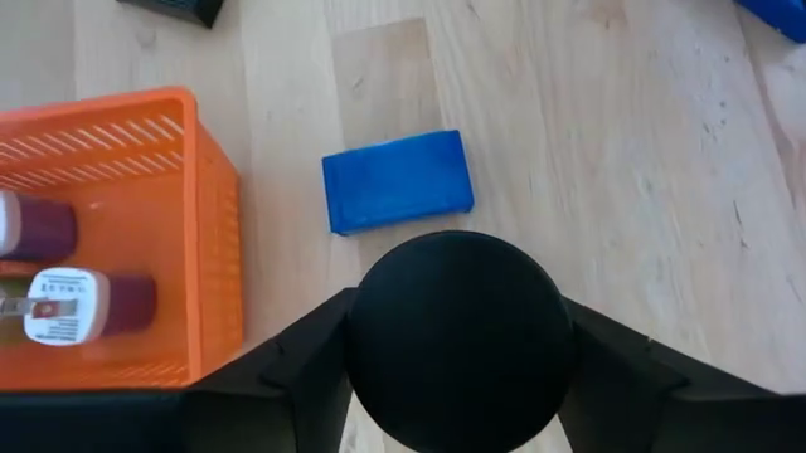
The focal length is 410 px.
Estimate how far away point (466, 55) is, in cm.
18.9
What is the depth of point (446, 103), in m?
0.187
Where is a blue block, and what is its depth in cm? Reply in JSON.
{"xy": [396, 181], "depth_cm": 16.8}
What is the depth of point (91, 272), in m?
0.157
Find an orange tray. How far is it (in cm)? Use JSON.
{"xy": [119, 155], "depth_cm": 17.5}
